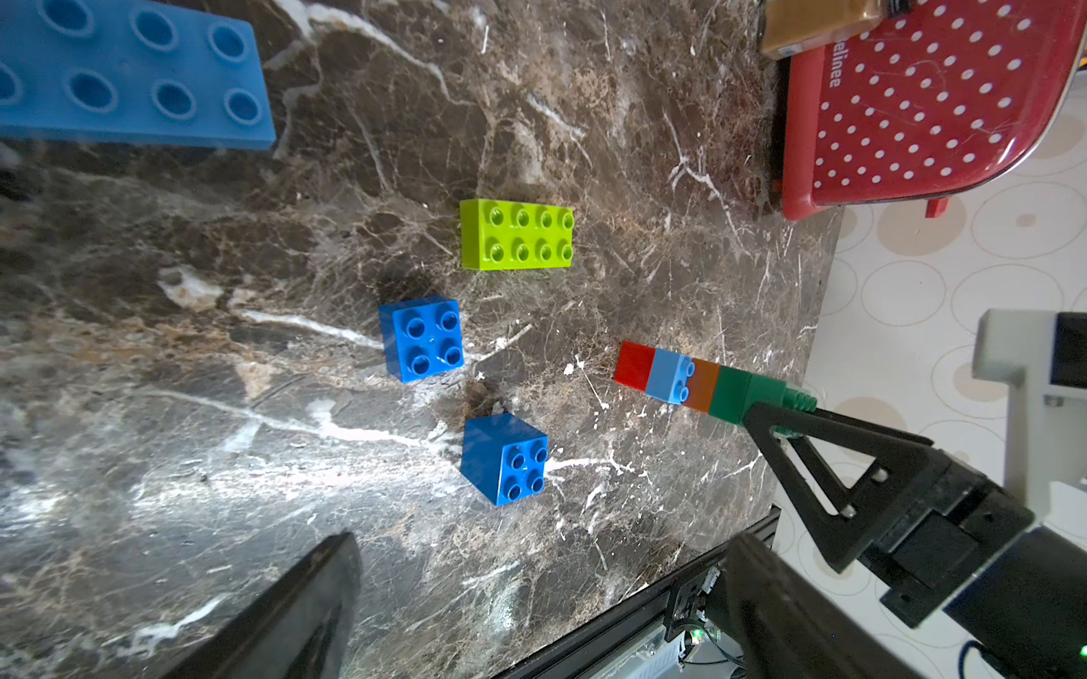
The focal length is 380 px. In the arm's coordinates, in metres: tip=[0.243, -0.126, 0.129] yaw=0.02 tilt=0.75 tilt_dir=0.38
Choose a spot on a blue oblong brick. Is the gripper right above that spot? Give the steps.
Blue oblong brick: pixel (128, 71)
Where the gripper would land: (374, 406)
Offset right in the image ≈ -0.062 m
Offset up in the image ≈ 0.114 m
Image right, in the arm's axes = (cos(yaw), sin(yaw)) = (cos(0.02), sin(0.02)) = (1.000, 0.020)
Image up, in the arm's axes = (-sin(yaw), cos(yaw)) = (-0.020, 1.000)
Move = offset right × image right + offset up × image up = -0.062 × (1.000, 0.020) + 0.114 × (-0.020, 1.000) = (-0.064, 0.113) m
Goal = tip + move = (0.243, -0.126) + (-0.064, 0.113) = (0.179, -0.013) m
Distance to move = √((-0.064)² + 0.113²) = 0.130 m
Lined up (within 0.02 m)? 0.130 ≥ 0.02, so no
